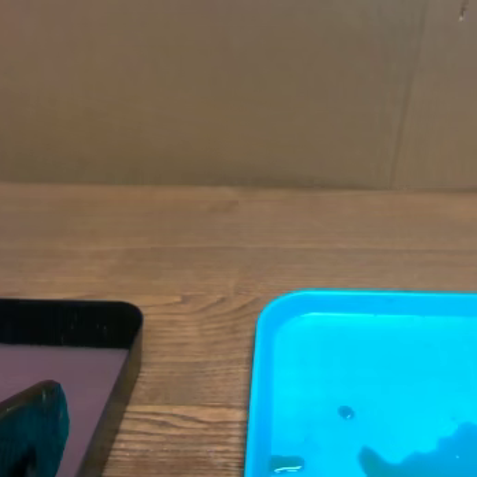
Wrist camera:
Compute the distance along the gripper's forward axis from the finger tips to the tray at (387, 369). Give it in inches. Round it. 7
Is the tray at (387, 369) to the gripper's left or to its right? right
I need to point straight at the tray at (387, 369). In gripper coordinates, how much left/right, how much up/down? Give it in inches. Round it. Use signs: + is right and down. 3, 6
